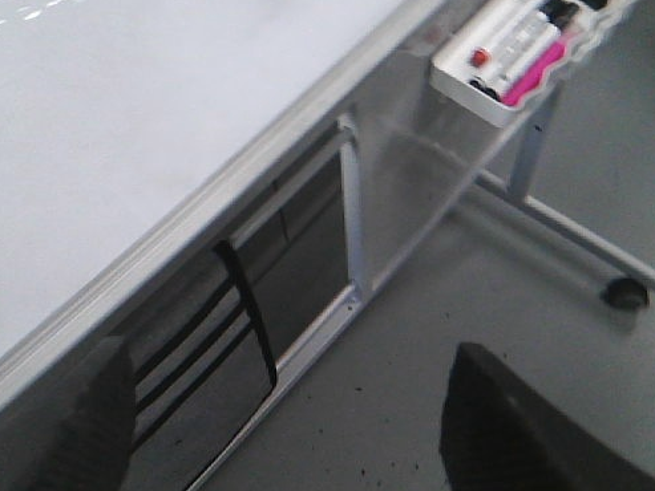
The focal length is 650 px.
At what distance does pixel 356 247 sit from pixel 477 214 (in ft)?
2.196

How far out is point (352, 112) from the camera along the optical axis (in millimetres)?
479

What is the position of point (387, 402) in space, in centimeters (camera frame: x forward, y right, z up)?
(110.2, 9.7, -25.6)

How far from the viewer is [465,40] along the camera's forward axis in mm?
573

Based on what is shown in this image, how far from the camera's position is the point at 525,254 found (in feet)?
4.035

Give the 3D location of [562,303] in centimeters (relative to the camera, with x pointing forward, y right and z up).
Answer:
(118.0, 40.7, -9.9)

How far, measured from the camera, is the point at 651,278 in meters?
1.113

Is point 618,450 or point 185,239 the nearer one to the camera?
point 185,239

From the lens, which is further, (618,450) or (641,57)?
(641,57)

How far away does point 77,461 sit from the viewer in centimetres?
8.7

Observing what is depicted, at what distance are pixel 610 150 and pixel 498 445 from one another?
136.7cm

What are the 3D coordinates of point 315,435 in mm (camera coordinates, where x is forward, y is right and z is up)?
(1078, -20, -304)

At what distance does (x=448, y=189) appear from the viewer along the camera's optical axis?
811 mm

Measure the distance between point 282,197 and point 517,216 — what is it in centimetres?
88.6

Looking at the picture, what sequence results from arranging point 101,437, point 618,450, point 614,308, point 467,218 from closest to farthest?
point 101,437
point 618,450
point 614,308
point 467,218

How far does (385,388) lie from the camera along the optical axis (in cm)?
111.5

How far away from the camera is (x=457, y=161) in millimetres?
776

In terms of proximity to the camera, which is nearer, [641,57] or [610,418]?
[610,418]

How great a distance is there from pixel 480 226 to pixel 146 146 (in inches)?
40.20

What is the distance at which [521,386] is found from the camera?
99mm

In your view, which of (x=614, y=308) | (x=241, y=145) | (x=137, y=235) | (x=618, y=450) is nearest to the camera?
(x=137, y=235)

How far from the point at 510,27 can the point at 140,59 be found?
1.292 feet

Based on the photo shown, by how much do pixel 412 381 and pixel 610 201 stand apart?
1.722ft
